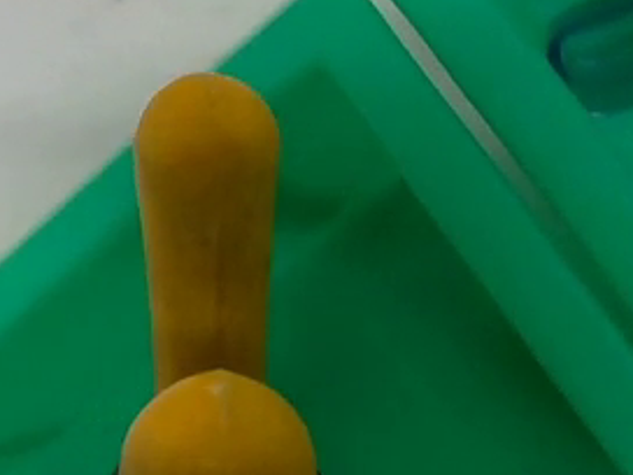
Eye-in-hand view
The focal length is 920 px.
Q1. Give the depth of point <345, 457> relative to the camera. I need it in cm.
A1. 20.1cm

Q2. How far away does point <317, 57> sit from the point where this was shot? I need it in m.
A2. 0.130m

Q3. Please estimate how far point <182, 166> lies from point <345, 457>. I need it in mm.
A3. 128mm

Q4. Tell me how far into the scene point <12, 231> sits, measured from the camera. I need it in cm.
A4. 23.2cm

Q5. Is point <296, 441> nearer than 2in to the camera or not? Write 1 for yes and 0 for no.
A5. 0

